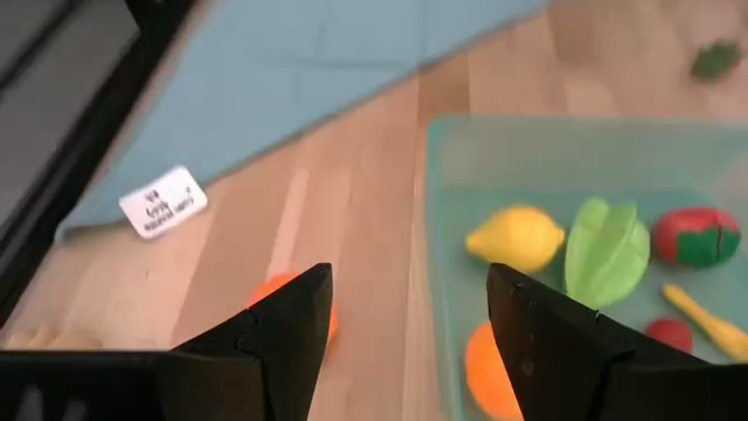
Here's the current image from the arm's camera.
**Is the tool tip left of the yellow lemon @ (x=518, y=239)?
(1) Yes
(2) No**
(1) Yes

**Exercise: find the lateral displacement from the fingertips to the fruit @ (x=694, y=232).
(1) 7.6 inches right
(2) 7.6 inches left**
(1) 7.6 inches right

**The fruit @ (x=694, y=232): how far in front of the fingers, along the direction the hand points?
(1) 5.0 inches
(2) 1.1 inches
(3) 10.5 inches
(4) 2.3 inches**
(1) 5.0 inches

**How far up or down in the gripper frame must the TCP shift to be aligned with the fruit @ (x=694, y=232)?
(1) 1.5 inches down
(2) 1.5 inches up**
(1) 1.5 inches down

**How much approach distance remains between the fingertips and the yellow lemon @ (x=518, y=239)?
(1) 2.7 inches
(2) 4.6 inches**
(2) 4.6 inches

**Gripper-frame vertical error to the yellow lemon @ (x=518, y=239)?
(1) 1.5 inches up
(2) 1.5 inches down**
(2) 1.5 inches down

